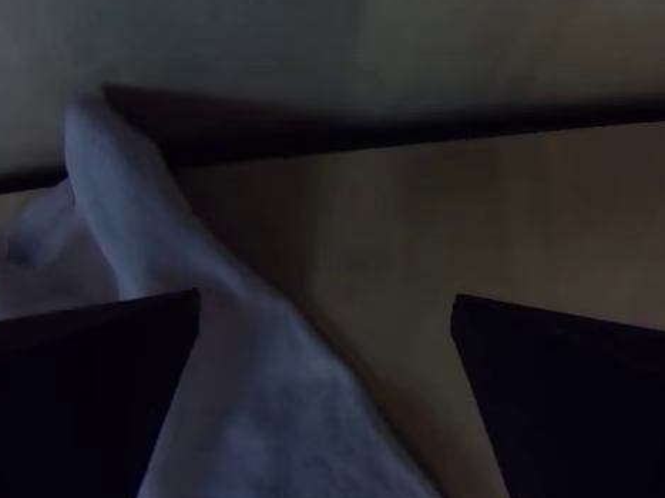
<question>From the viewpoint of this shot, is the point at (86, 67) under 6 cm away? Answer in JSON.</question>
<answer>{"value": false}</answer>
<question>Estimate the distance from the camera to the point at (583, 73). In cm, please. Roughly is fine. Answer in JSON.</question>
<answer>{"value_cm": 14}</answer>
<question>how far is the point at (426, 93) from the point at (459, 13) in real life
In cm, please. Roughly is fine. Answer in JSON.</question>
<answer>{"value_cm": 4}</answer>
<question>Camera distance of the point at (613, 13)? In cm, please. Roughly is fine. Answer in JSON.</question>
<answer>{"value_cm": 11}</answer>
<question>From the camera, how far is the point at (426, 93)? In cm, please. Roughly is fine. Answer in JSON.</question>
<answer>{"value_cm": 15}</answer>
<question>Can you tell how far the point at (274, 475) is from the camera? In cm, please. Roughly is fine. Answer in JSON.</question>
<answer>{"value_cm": 14}</answer>
